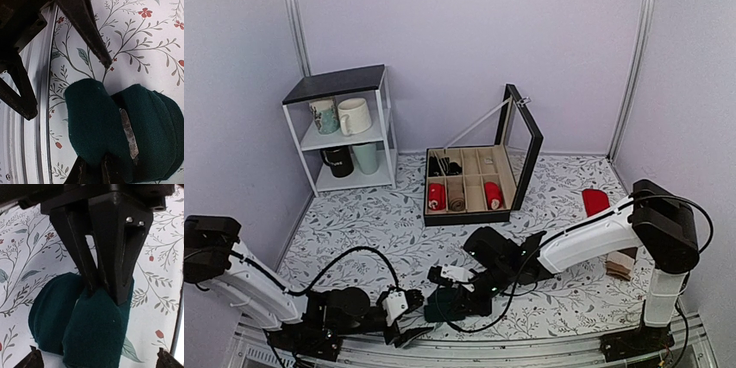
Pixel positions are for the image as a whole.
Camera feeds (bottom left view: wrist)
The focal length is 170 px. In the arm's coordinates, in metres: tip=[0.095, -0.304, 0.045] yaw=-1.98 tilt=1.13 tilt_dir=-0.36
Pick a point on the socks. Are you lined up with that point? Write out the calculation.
Socks: at (85, 331)
Where the gripper would land if it went straight down: (99, 361)
Error right in the image ≈ -0.009 m
Error up in the image ≈ 0.020 m
Image right, in the arm's axes = (cos(yaw), sin(yaw)) = (cos(-1.98), sin(-1.98)) = (-0.398, -0.917)
Image up, in the arm's axes = (-sin(yaw), cos(yaw)) = (0.917, -0.398)
Move = error right · image right + error up · image up = -0.009 · (-0.398, -0.917) + 0.020 · (0.917, -0.398) = (0.022, 0.000) m
Target = tip + move = (0.095, -0.304) + (0.022, 0.000) = (0.117, -0.304) m
Distance to move = √(0.022² + 0.000²) = 0.022 m
Lined up (within 0.02 m)? 0.022 ≥ 0.02, so no
